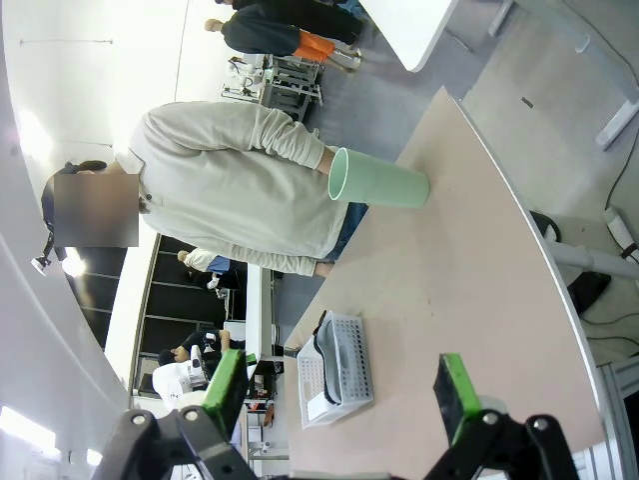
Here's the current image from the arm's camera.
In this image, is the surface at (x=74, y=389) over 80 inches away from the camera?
Yes
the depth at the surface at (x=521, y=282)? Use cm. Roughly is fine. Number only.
39
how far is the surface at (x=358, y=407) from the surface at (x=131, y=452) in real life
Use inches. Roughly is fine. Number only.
28
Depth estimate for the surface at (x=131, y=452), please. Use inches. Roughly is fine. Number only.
3
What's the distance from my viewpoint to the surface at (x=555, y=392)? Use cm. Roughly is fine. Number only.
31
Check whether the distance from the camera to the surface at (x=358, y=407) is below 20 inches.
No
